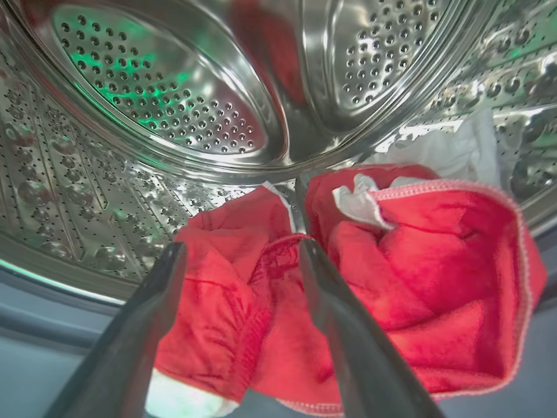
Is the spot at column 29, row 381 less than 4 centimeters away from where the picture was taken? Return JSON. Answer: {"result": false}
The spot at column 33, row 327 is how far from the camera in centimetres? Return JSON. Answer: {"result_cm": 11.9}
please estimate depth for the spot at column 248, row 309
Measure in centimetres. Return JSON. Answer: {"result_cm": 12.0}
